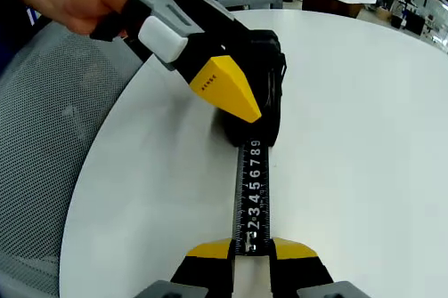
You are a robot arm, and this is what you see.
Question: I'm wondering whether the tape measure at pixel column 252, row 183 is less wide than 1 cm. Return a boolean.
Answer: False

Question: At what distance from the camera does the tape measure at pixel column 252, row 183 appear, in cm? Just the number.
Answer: 14

